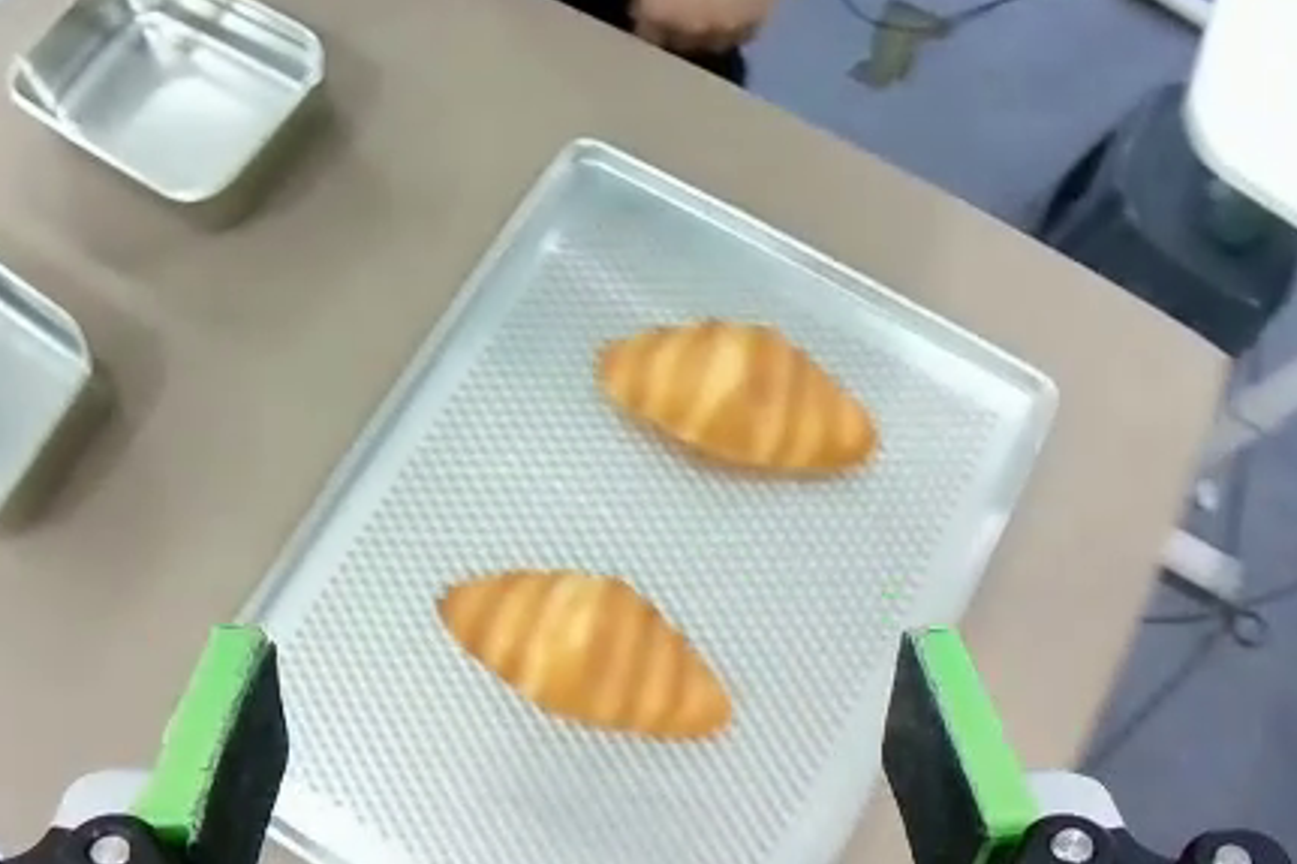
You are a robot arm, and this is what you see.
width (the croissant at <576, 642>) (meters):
0.065
